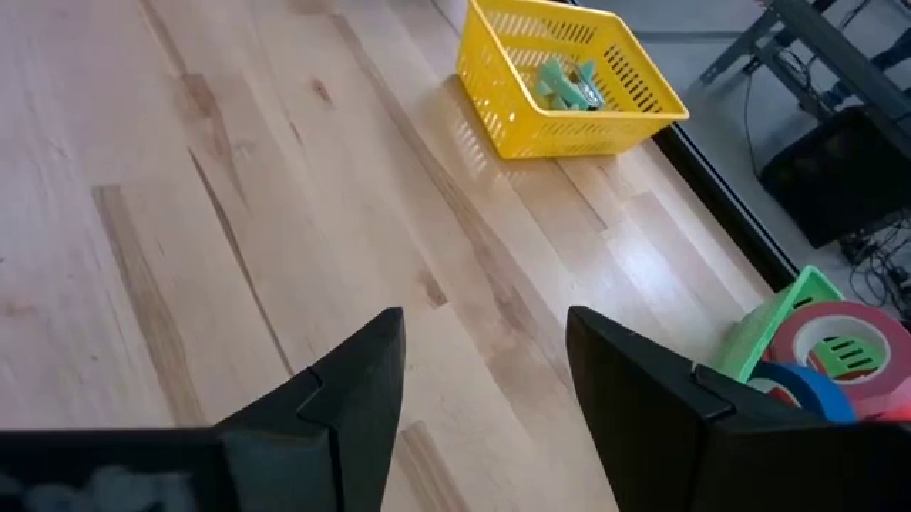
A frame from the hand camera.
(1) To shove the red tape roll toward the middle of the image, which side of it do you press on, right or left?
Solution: Right.
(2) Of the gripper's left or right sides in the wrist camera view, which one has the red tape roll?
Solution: Right.
